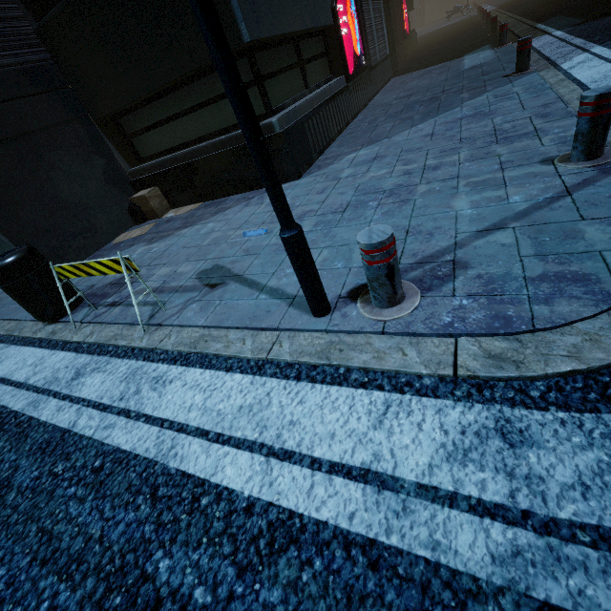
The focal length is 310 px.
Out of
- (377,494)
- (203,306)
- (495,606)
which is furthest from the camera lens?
(203,306)

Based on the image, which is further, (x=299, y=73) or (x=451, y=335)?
(x=299, y=73)

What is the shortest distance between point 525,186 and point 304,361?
8.66 ft

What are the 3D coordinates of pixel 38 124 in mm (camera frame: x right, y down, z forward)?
(-4749, -3220, 5438)

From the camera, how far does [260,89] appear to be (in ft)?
16.7

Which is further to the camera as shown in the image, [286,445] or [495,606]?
[286,445]

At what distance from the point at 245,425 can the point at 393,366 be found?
97cm

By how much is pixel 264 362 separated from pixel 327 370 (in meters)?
0.52

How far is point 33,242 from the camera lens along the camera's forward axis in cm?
538

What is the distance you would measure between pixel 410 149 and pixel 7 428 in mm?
5878

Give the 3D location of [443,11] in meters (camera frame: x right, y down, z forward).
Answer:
(34.94, -74.35, 77.38)

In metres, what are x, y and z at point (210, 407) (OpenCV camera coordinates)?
(-0.65, 0.70, 2.09)

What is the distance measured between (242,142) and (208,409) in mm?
4928

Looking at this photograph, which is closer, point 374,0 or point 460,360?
point 460,360

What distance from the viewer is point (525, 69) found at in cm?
605

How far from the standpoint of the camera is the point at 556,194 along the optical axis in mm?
2590

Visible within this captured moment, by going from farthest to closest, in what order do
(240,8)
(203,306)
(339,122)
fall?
(339,122) > (240,8) > (203,306)

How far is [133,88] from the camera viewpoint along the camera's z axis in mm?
5457

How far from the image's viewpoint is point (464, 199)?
119 inches

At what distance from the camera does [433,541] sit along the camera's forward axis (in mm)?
1186

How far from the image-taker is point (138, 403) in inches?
93.0

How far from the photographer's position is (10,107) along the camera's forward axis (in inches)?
201

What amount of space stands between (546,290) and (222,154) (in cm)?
552
